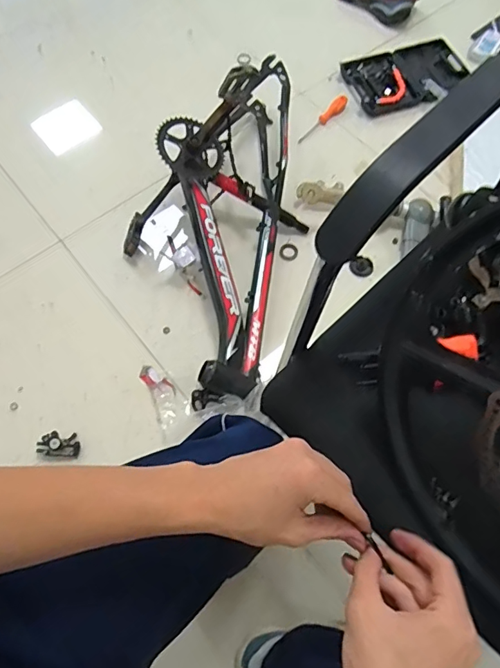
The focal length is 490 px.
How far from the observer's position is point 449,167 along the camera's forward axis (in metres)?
1.228

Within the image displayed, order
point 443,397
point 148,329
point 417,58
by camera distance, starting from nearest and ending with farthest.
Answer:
point 443,397
point 148,329
point 417,58

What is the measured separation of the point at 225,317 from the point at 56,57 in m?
1.106

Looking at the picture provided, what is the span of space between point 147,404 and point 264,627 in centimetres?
46.2

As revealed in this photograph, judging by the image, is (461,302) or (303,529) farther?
(461,302)

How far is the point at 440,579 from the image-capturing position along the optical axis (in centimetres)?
34.5

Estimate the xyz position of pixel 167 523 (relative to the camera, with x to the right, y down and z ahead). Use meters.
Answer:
(-0.058, 0.133, 0.346)

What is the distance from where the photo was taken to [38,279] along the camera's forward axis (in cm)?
114.7

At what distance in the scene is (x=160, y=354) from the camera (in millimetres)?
1072

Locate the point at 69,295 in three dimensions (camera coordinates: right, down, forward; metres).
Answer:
(-0.425, -0.091, 1.138)

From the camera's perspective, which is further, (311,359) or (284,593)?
(284,593)

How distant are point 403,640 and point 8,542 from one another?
0.262 meters

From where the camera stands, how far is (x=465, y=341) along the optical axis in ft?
1.867

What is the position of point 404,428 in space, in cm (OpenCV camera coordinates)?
(16.6, 10.1, 53.1)

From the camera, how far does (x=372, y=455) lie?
0.581 metres

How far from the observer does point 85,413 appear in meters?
1.007

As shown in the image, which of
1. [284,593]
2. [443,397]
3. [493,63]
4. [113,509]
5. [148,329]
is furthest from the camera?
[148,329]

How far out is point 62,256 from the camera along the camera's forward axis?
1180mm

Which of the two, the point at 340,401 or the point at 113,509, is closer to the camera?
the point at 113,509

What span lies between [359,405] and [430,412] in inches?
3.25

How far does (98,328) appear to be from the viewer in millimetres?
1105

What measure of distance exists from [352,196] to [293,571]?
0.656 meters

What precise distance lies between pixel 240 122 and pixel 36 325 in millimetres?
780
